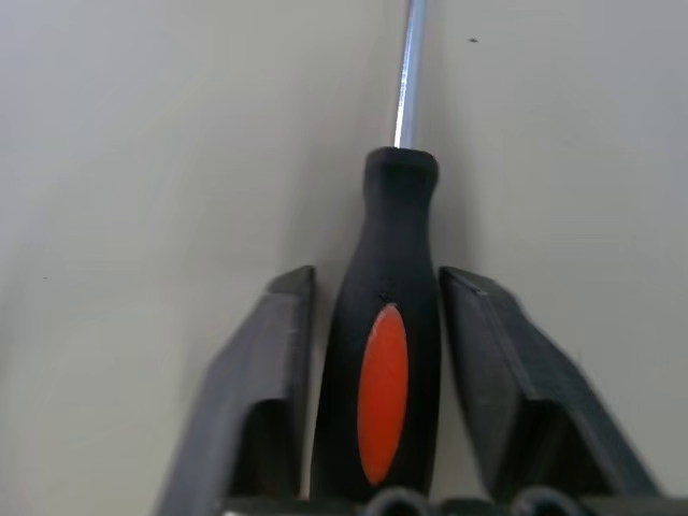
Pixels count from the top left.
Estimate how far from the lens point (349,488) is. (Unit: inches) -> approximately 2.9 in
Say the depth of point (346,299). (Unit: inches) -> approximately 3.4 in
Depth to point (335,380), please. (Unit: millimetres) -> approximately 80 mm
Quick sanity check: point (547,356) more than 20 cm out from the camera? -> no
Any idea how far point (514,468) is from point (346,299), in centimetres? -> approximately 4.1 cm
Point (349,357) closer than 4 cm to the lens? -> no
